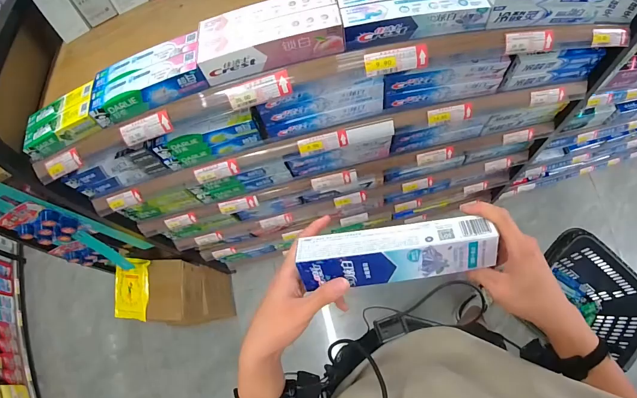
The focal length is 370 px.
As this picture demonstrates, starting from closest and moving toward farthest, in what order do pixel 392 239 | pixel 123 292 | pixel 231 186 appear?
pixel 392 239
pixel 231 186
pixel 123 292

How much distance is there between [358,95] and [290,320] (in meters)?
0.39

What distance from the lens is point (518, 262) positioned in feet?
1.13

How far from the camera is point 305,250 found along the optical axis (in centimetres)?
40.3

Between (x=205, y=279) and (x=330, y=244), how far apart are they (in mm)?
1109

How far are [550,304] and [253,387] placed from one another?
1.138 ft

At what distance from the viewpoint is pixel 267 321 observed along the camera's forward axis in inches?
15.32

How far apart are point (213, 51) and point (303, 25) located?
126 millimetres

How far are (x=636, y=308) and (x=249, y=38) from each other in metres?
1.48

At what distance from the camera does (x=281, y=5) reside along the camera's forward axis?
1.540 feet

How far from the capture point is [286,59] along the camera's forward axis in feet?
1.59

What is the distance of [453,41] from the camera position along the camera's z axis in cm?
50.9

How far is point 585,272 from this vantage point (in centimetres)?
123.7

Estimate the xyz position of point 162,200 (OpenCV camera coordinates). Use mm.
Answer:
(-379, 6, 834)

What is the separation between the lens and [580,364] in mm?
317

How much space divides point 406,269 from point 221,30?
393mm

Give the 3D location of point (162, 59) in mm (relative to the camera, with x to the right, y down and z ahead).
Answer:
(-241, -193, 485)

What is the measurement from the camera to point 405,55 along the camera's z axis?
505 mm

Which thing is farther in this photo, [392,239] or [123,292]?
[123,292]

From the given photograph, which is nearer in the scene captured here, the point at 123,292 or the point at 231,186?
the point at 231,186

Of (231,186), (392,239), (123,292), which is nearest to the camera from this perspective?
(392,239)

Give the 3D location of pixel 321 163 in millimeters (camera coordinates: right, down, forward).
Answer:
(6, -78, 817)
